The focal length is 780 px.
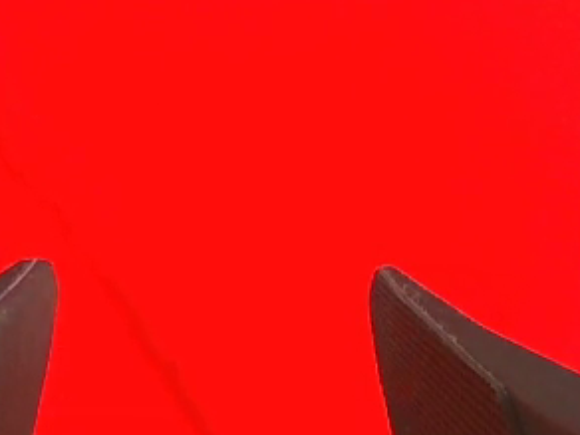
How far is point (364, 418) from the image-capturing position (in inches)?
13.39

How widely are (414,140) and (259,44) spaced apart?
88 mm

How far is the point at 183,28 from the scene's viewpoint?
28.2 centimetres

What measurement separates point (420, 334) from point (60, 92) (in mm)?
180

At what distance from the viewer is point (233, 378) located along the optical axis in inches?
11.88

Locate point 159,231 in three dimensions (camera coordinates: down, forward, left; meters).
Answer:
(0.005, 0.281, 0.048)

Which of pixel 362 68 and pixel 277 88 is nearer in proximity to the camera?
pixel 277 88

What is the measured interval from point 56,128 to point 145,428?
11.3cm

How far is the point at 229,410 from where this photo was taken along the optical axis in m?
0.302

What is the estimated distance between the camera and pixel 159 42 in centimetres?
27.7

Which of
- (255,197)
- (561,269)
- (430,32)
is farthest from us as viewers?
(561,269)

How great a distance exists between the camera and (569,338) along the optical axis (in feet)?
1.361

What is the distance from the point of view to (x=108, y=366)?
272 mm

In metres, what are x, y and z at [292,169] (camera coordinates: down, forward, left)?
(-0.019, 0.312, -0.001)

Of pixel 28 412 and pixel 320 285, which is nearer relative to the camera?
pixel 28 412

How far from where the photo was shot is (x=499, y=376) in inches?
3.70

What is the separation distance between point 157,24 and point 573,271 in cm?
25.5

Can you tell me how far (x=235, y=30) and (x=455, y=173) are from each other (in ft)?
0.423

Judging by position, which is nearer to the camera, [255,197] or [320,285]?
[255,197]

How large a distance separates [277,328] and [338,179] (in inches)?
2.61

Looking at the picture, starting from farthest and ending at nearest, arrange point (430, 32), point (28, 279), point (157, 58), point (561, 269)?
point (561, 269) → point (430, 32) → point (157, 58) → point (28, 279)

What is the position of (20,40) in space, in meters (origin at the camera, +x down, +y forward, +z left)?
(-0.058, 0.248, 0.089)

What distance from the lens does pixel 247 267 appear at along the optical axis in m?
0.303
